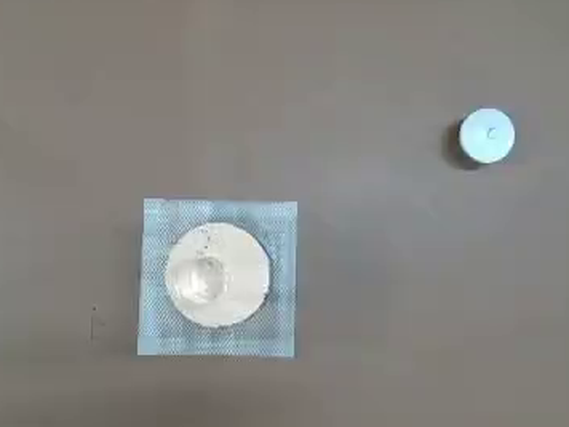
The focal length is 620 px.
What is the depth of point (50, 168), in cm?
63.1
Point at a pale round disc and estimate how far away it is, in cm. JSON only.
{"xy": [218, 266], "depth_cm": 49.2}
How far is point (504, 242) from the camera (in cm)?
61.1
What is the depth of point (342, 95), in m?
0.621
